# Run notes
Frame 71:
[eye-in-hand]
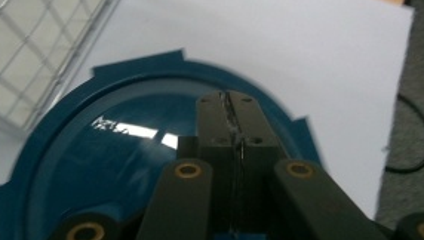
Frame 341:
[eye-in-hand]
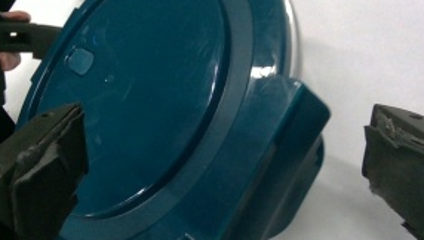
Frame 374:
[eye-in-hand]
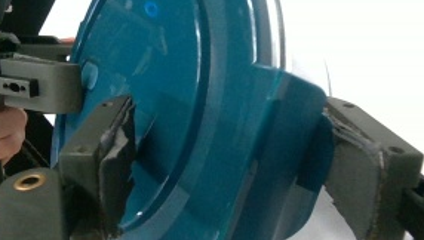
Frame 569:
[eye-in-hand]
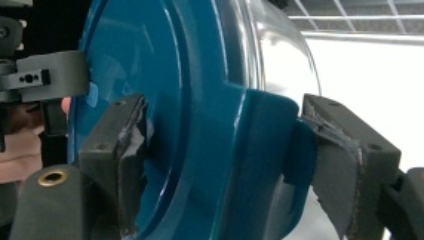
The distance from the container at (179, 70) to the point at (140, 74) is 3.6 cm.
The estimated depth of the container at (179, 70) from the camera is 9.0 cm.
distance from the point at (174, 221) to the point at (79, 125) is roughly 12.3 cm
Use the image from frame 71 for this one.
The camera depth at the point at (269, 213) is 8.1 cm.
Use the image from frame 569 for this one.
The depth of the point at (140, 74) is 12.1 cm.
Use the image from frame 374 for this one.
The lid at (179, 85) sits 8.8 cm from the camera.
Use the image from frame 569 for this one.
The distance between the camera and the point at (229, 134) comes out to 7.3 cm.
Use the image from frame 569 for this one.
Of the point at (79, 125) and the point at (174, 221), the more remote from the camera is the point at (79, 125).
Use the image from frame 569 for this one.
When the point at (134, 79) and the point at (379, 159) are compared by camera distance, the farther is the point at (134, 79).
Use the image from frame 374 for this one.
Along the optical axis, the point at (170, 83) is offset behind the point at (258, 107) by 2.6 cm.
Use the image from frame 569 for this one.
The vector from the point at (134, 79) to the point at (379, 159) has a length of 9.2 cm.
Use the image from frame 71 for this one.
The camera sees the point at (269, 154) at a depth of 8.3 cm.
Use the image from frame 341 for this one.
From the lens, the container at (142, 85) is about 11.9 cm away.
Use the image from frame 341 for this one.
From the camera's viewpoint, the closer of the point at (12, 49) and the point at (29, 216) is the point at (29, 216).
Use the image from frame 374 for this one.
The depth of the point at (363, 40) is 14.9 cm.
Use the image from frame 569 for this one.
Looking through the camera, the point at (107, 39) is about 16.1 cm away.
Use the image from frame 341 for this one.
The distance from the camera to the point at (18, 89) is 34.8 cm.
